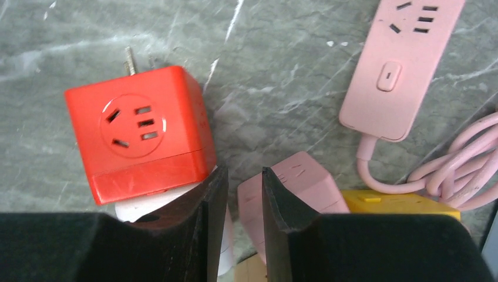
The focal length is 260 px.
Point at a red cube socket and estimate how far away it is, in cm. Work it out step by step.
Position in the image: (139, 117)
Opposite edges: (129, 76), (156, 192)
Size in the image = sqrt((156 - 129)^2 + (192 - 76)^2) = 119 px
Actual size: about 5.8 cm
Depth = focal length * actual size / size in the image = 260 * 5.8 / 119 = 12.7 cm
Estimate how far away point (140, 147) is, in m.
0.123
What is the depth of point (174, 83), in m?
0.122
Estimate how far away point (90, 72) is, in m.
0.173
